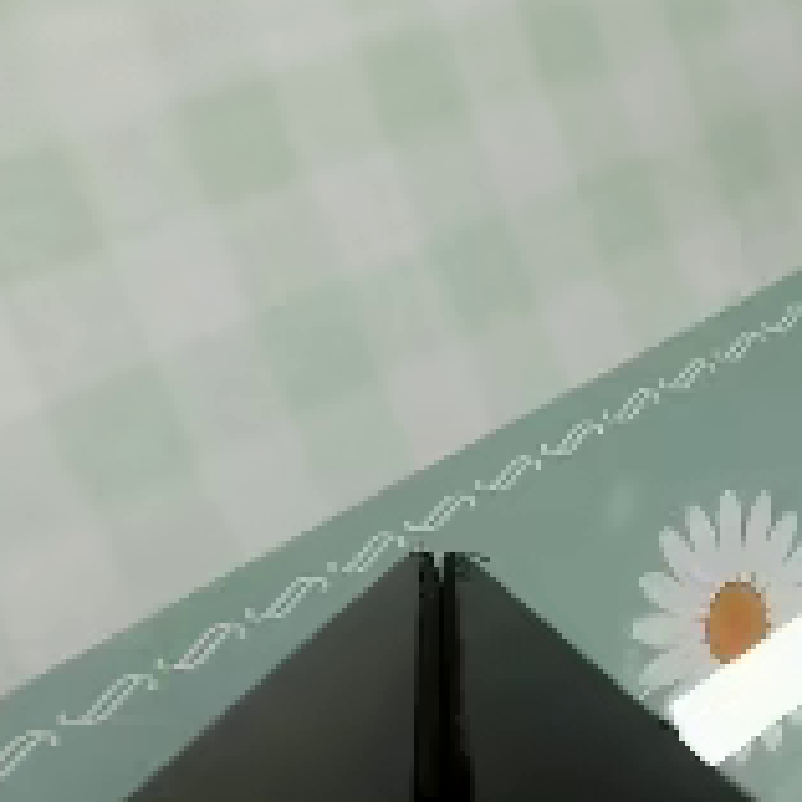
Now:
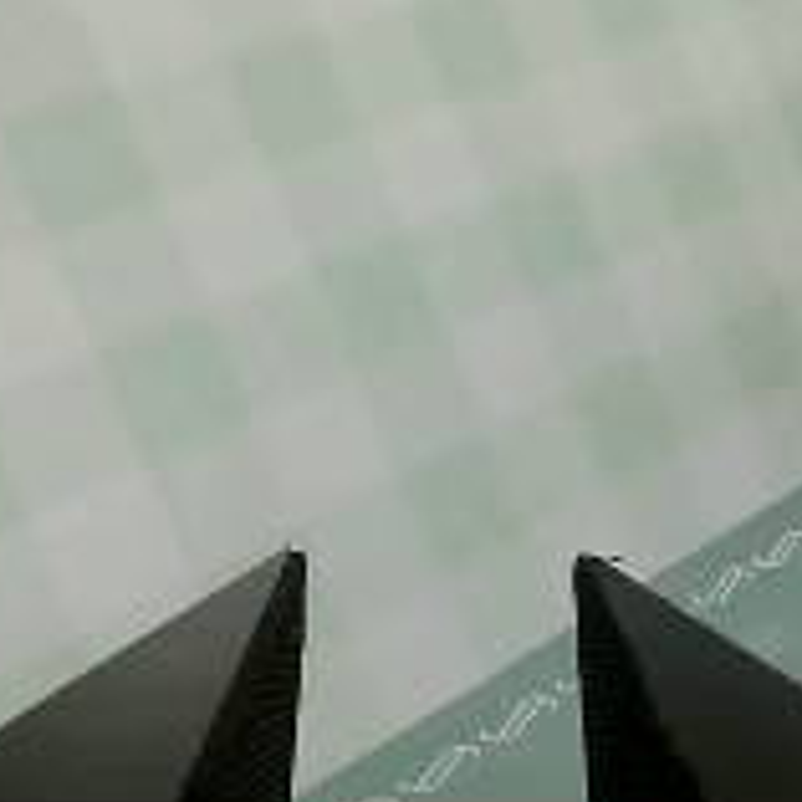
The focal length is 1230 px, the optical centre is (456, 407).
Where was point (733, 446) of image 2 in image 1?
[589, 305]
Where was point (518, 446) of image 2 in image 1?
[377, 293]
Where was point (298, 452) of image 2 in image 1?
[156, 285]
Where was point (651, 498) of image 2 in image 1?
[506, 350]
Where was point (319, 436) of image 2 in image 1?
[177, 272]
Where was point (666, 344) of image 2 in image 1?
[528, 202]
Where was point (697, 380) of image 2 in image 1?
[557, 239]
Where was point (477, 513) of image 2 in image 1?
[334, 355]
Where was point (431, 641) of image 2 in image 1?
[285, 475]
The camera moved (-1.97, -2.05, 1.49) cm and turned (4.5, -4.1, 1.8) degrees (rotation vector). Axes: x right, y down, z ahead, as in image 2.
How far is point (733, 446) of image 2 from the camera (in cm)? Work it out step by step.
In image 1: (589, 305)
Lens distortion: small
Corrected for the turn = (589, 305) rotated by (-4.5, 4.1, -1.8) degrees = (676, 396)
Shift in x = 676 - 733 = -57 px
Pixels from centre = 676 - 456 = 220 px
Depth = (focal length · move right - pixels from centre · move ahead) / shift = (1230 · (-1.97) - 220 · 1.49) / (-57) = (-2423.1 - 327.8) / (-57) = -2750.9 / (-57) = 48.3 cm
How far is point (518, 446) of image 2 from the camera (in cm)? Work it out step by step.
In image 1: (377, 293)
Lens distortion: small
Corrected for the turn = (377, 293) rotated by (-4.5, 4.1, -1.8) degrees = (463, 391)
Shift in x = 463 - 518 = -55 px
Pixels from centre = 463 - 456 = 7 px
Depth = (focal length · move right - pixels from centre · move ahead) / shift = (1230 · (-1.97) - 7 · 1.49) / (-55) = (-2423.1 - 10.43) / (-55) = -2433.53 / (-55) = 44.2 cm
